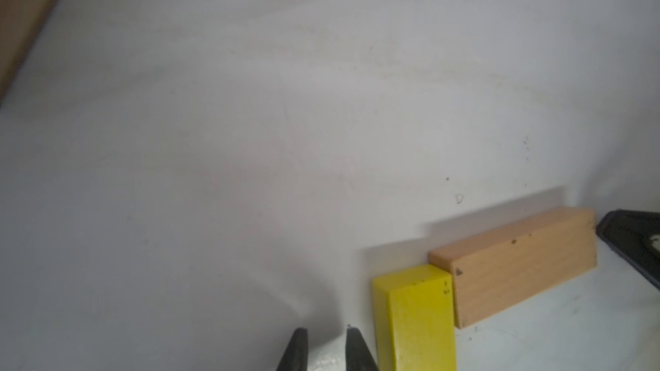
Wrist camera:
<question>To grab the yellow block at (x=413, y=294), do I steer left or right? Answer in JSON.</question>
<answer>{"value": "right"}</answer>
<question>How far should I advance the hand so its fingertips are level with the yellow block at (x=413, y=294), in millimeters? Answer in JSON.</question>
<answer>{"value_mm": 6}</answer>
